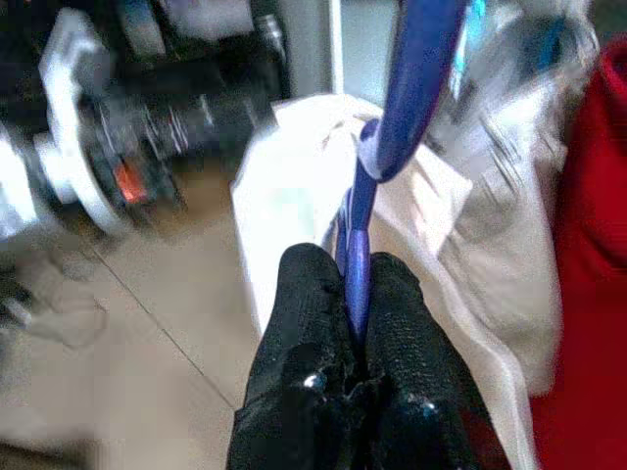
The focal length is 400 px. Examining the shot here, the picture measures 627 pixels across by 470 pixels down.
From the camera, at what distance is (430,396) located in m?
0.06

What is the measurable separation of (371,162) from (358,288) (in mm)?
24

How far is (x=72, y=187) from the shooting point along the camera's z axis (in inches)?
7.52

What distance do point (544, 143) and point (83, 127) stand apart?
396 millimetres

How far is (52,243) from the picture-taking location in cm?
20.1

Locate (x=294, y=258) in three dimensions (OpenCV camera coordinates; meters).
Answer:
(-0.004, 0.006, 0.083)

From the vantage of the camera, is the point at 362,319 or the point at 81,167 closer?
the point at 362,319

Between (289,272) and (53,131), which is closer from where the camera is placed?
(289,272)

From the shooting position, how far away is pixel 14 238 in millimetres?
192

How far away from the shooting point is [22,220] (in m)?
0.19

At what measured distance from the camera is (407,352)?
0.200 ft

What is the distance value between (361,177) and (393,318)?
26 millimetres

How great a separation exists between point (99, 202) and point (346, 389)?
0.586 feet

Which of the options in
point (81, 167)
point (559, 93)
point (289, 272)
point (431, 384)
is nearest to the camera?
point (431, 384)

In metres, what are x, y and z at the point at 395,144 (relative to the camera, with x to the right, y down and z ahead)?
(0.013, -0.013, 0.061)

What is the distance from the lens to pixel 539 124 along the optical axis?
1.277 ft

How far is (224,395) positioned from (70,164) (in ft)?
2.99

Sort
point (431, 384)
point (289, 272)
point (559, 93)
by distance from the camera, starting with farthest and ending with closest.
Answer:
point (559, 93), point (289, 272), point (431, 384)

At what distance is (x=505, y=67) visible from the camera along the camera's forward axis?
0.57 m

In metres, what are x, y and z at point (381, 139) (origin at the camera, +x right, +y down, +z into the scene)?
(0.011, -0.014, 0.063)

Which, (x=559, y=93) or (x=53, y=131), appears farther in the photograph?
(x=559, y=93)

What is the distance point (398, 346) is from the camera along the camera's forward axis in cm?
6.2

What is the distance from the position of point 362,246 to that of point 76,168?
169 mm
